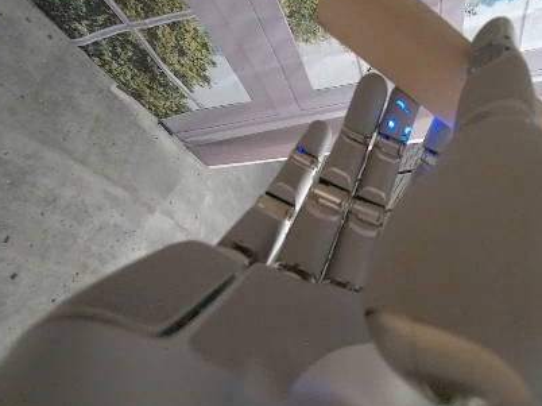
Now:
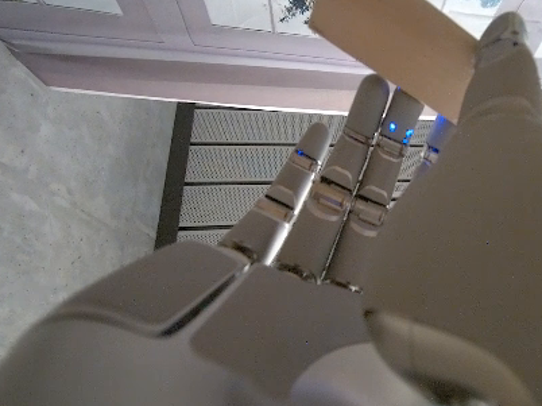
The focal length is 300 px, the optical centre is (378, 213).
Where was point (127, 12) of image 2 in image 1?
[254, 98]
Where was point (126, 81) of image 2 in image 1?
[256, 151]
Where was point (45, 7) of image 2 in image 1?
[204, 110]
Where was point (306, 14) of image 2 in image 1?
hidden
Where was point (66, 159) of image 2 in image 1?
[221, 219]
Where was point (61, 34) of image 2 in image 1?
[214, 127]
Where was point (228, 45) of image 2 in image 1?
[327, 103]
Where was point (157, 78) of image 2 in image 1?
[276, 144]
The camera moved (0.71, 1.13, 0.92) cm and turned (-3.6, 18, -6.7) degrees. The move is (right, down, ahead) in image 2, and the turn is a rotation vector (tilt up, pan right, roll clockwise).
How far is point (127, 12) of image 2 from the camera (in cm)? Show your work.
In image 1: (254, 98)
Lens distortion: small, but non-square pixels can throw off triangulation
Estimated depth ≈ 55.1 cm
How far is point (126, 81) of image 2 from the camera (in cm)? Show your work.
In image 1: (256, 151)
Lens distortion: small, but non-square pixels can throw off triangulation
Estimated depth ≈ 67.1 cm
